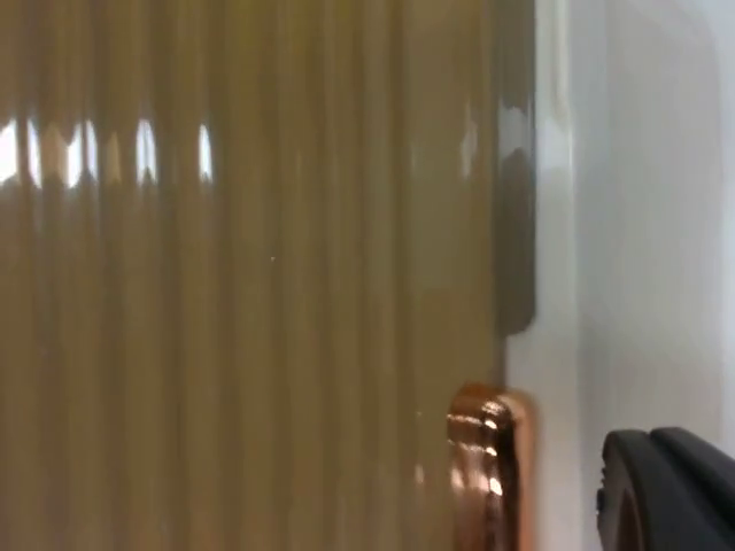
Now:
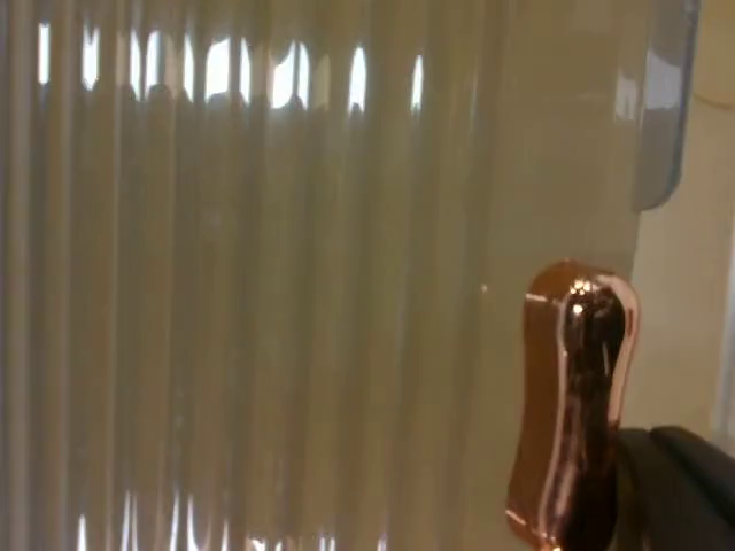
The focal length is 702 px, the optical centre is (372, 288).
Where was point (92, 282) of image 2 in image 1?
out of view
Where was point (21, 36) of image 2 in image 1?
out of view
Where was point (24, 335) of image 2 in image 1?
out of view
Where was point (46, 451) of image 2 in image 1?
out of view
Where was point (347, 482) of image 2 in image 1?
out of view
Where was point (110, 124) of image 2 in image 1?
out of view
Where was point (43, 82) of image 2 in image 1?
out of view
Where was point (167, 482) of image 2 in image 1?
out of view
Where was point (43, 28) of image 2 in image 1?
out of view
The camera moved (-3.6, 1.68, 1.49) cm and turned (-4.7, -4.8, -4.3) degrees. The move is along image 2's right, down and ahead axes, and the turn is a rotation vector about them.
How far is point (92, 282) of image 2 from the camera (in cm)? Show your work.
Same point in image 1: out of view, so can't triangulate
Depth by eye ≈ 37.5 cm
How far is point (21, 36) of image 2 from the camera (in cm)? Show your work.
Same point in image 1: out of view, so can't triangulate
Depth by eye ≈ 35.7 cm
